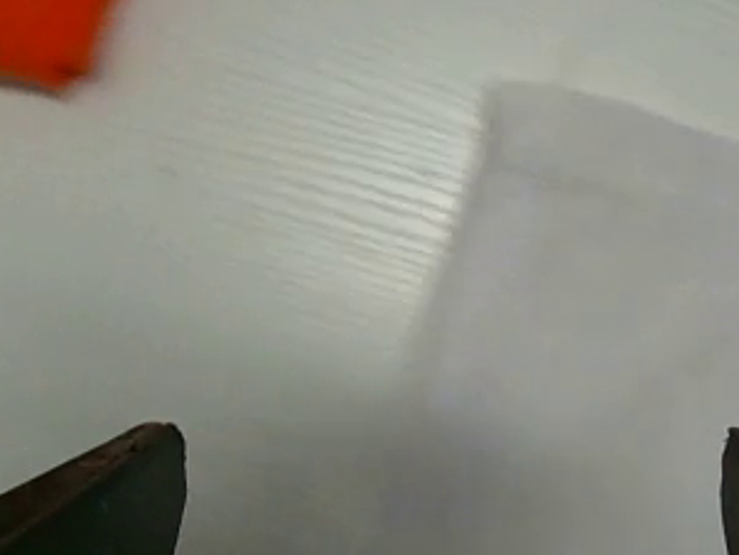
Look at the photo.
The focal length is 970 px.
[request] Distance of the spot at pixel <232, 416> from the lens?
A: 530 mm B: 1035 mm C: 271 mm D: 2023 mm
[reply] C
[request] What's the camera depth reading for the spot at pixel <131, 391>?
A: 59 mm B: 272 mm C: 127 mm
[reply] B
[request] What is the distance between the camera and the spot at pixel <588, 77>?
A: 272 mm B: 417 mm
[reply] A
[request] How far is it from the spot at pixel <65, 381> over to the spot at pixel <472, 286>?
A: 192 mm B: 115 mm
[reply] B
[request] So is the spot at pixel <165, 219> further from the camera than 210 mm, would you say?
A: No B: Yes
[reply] B
